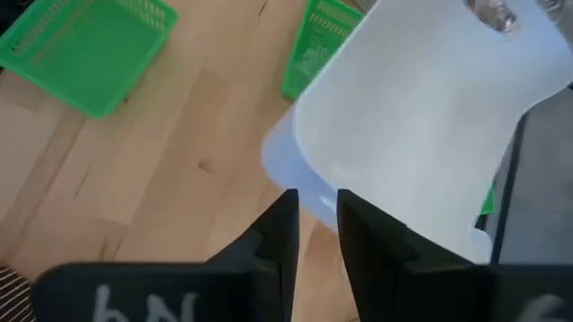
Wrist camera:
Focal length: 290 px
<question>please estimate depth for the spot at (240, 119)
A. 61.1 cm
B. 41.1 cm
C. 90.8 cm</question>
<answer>B.</answer>
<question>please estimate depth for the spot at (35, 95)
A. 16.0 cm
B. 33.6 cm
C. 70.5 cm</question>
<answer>B.</answer>
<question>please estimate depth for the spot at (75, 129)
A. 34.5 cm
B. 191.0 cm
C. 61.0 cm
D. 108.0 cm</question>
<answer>A.</answer>
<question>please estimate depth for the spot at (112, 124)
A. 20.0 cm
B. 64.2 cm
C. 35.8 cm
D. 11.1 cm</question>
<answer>C.</answer>
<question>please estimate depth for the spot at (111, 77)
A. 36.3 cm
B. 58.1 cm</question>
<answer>A.</answer>
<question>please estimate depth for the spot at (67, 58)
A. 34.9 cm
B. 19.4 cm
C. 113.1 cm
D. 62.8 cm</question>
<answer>A.</answer>
